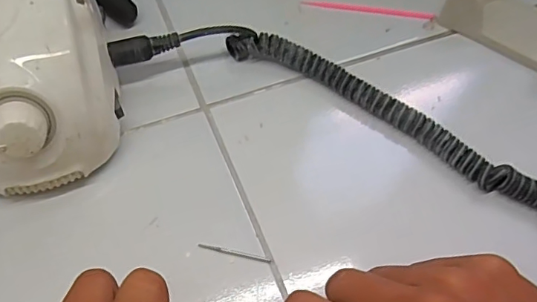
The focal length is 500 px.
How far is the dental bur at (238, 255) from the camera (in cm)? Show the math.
Opposite edges: (197, 245), (271, 262)
Real span: about 4.5 cm
Span in the image = sqrt((271 - 197)^2 + (262 - 245)^2) = 76 px
Depth = focal length * real span / span in the image = 500 * 4.5 / 76 = 29.6 cm
